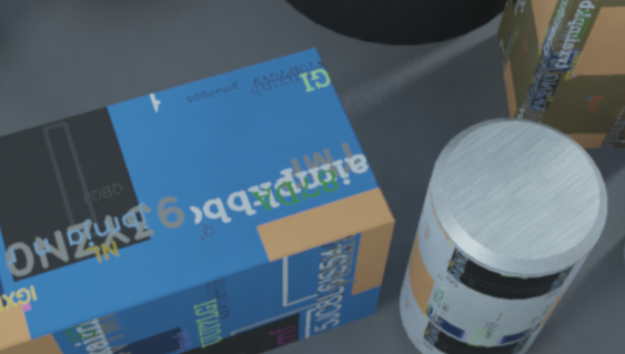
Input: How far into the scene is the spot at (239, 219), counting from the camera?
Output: 384 mm.
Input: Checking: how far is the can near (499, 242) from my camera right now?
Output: That's 357 mm.
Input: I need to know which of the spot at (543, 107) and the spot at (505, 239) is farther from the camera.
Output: The spot at (543, 107) is the more distant one.
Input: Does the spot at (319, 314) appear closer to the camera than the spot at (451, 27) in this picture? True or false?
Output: True
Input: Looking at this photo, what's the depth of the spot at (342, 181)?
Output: 394 mm or so.
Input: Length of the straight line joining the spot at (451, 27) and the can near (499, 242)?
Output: Around 212 mm, point to point.
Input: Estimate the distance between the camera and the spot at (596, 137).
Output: It's 510 mm away.
